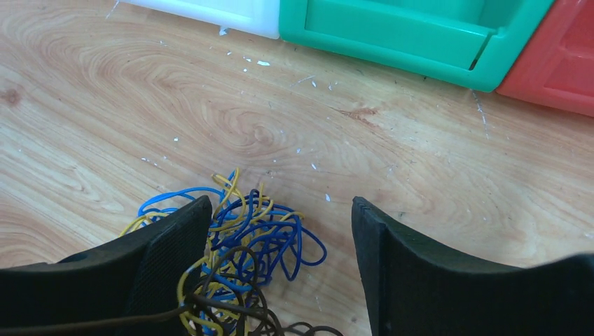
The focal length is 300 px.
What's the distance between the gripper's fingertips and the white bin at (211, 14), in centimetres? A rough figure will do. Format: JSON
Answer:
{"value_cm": 13}
